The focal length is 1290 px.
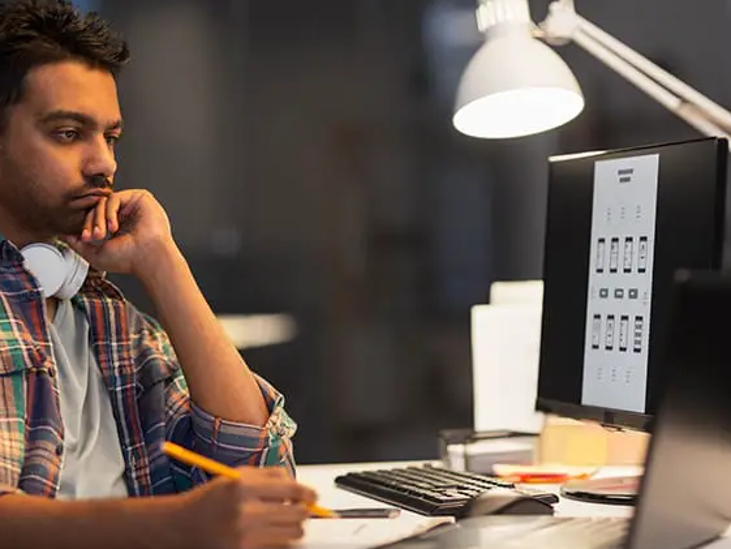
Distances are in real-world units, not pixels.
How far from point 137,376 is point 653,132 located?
1984 millimetres

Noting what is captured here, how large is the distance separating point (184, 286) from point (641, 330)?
0.60 m

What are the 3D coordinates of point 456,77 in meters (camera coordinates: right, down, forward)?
(0.24, -0.51, 3.38)

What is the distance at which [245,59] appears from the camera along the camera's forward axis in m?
3.24

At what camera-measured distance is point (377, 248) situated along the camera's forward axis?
10.9 feet

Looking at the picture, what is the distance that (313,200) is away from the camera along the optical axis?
3.27 metres

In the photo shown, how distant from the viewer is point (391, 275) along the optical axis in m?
3.34

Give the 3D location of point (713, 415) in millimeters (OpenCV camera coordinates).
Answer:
(320, 129, 1203)

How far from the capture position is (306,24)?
129 inches

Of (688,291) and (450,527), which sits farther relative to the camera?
(450,527)

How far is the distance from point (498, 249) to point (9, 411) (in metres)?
2.06

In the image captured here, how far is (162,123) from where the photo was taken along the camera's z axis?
10.5 feet

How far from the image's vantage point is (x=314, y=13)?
10.8 ft

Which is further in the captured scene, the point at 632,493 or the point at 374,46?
the point at 374,46

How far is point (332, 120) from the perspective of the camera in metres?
3.29

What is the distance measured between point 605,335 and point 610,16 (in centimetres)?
196

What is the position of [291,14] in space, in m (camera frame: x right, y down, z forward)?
(-0.19, -0.66, 3.27)

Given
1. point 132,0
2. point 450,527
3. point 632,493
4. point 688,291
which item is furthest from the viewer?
point 132,0

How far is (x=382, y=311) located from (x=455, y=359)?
0.23 meters

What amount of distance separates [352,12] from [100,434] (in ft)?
6.11

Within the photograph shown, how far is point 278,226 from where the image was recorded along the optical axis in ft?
10.7

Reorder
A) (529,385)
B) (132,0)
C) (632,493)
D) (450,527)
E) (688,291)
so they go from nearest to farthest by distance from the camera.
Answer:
(688,291)
(450,527)
(632,493)
(529,385)
(132,0)

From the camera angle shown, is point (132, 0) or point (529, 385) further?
point (132, 0)
